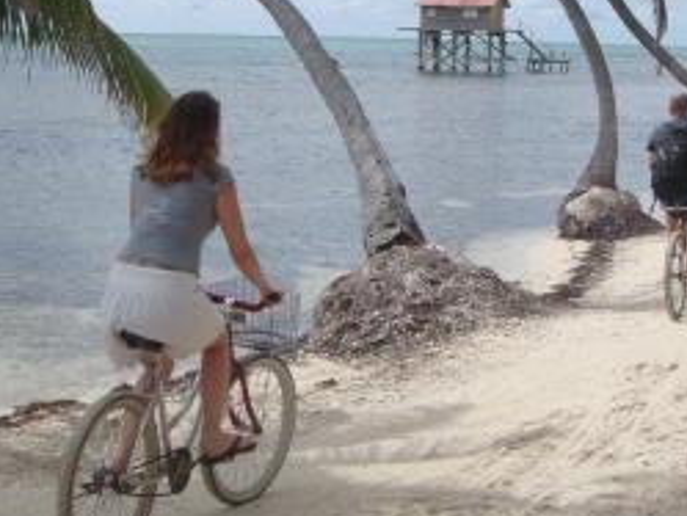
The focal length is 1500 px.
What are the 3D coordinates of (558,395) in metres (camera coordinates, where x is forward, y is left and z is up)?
(8.88, -1.28, -0.82)

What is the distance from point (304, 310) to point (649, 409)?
10.1 meters

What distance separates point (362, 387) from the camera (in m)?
10.2

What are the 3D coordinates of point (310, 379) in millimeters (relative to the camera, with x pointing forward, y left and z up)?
(10722, 231, -859)

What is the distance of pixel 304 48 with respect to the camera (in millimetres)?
16007

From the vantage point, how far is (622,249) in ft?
64.0

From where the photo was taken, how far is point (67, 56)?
851 centimetres

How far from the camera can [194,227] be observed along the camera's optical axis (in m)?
5.66

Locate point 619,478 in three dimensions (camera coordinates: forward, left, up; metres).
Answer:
(6.54, -1.21, -0.96)

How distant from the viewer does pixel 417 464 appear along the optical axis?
7478 mm

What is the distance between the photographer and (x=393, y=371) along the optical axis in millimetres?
10743

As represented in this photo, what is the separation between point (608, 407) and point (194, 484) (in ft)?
7.84

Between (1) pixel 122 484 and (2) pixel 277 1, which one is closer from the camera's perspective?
(1) pixel 122 484

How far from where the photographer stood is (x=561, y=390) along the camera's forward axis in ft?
29.7

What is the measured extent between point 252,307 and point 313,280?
14357 millimetres

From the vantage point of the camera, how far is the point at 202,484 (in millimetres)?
7033

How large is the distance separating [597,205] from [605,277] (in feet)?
18.0

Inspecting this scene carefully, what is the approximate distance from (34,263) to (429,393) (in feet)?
44.5

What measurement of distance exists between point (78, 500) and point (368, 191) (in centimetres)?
992
